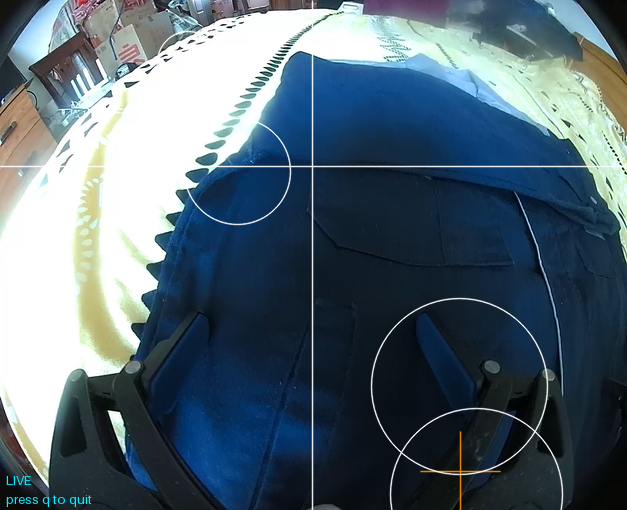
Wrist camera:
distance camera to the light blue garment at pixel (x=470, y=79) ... 233 millimetres
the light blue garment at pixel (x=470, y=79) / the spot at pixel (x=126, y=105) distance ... 530 millimetres
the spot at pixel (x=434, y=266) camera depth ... 116 millimetres
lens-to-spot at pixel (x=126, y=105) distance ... 236 millimetres
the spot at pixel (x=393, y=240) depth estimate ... 123 millimetres
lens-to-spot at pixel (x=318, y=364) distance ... 98 millimetres
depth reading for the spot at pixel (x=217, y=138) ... 172 millimetres
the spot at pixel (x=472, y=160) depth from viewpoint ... 141 millimetres
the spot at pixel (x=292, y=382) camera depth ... 94 millimetres
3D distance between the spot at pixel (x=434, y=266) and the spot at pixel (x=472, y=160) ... 98 millimetres
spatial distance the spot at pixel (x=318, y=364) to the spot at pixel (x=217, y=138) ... 178 millimetres
